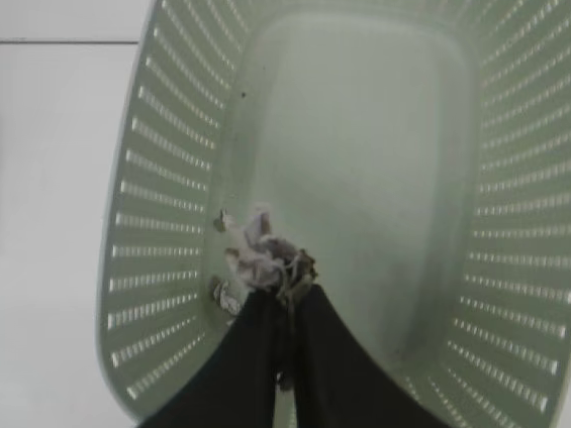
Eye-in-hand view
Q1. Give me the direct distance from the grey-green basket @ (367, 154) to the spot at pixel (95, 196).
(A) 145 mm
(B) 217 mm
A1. A

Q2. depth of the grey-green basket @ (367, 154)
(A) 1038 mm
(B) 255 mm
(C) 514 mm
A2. B

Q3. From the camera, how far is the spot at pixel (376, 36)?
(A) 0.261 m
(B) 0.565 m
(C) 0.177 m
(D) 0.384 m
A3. A

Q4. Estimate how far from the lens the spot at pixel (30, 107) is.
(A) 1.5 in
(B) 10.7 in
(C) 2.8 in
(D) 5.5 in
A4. B

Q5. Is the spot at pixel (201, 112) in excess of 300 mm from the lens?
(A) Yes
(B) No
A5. B

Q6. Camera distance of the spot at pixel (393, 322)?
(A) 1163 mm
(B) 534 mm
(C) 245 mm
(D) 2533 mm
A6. C

